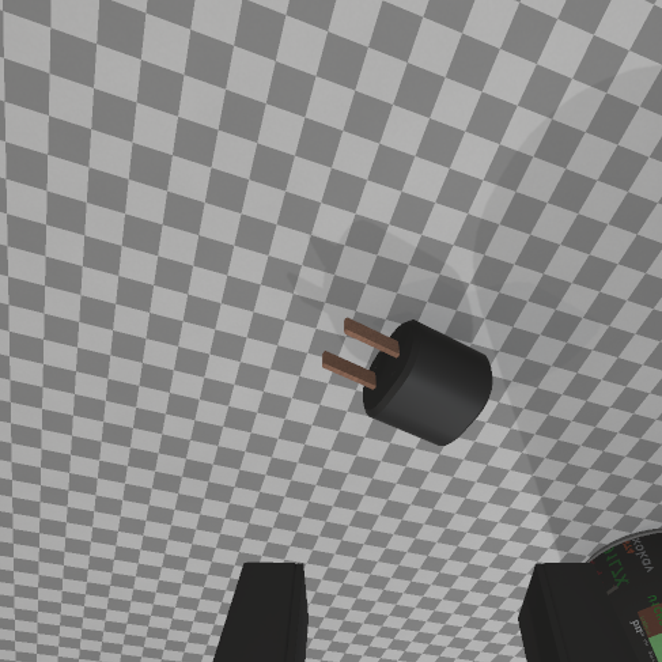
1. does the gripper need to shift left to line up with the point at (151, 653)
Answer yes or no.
yes
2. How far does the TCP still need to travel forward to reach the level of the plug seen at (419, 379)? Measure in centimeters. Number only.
6.5
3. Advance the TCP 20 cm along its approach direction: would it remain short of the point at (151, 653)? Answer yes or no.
no
